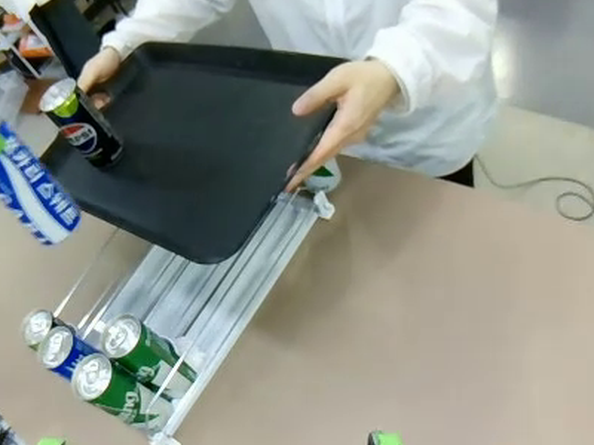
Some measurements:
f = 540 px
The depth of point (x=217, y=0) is 0.796 meters.
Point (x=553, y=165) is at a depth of 1.728 meters.
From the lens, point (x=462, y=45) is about 0.543 meters away.
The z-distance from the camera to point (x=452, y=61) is 0.547 meters.
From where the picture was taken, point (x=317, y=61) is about 0.598 meters away.
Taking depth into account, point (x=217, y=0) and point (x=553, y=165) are 1.379 meters apart.
